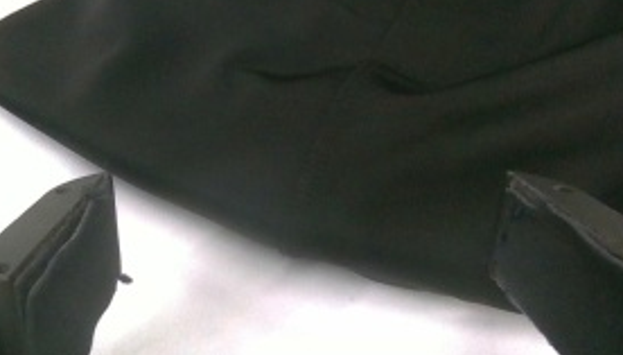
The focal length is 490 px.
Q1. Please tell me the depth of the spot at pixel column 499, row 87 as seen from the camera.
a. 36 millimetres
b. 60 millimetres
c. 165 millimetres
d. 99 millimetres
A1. c

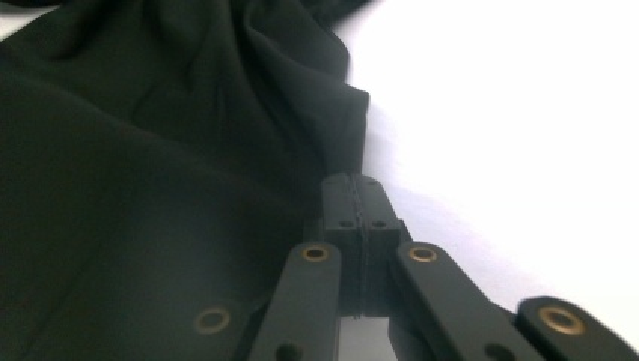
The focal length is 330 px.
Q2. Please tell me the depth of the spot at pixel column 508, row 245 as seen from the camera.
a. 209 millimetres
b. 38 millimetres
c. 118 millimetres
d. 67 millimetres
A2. c

